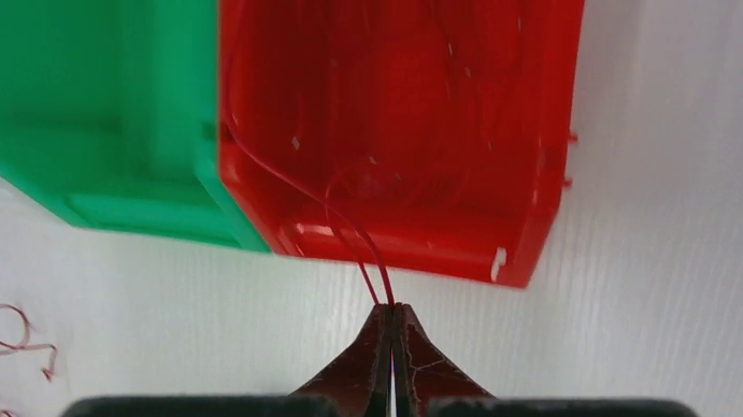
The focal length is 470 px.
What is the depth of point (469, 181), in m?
0.225
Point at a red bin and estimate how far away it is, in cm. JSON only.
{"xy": [524, 215], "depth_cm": 15.9}
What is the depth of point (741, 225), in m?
0.205
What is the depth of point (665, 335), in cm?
22.1
